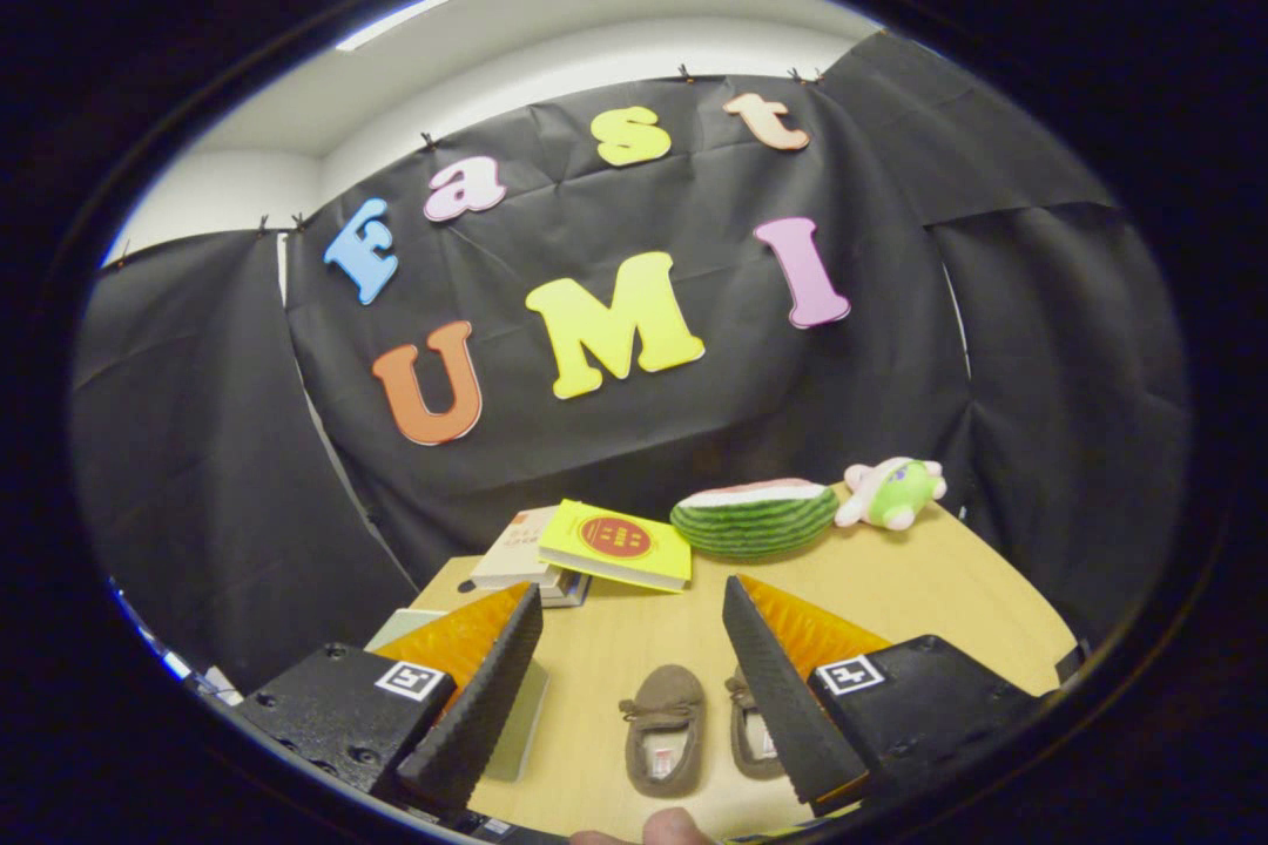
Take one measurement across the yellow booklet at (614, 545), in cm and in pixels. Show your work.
Physical span ≈ 26.7 cm
Opposite edges: (544, 529), (691, 564)
Apparent span = sqrt((691 - 544)^2 + (564 - 529)^2) = 151 px
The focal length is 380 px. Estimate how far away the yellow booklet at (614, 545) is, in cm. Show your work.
Depth = focal length * physical span / apparent span = 380 * 26.7 / 151 = 67.2 cm
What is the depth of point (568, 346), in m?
0.873
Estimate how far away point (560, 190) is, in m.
0.760
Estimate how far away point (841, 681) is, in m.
0.061
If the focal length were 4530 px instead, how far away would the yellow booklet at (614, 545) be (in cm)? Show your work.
Depth = focal length * physical span / apparent span = 4530 * 26.7 / 151 = 801.0 cm
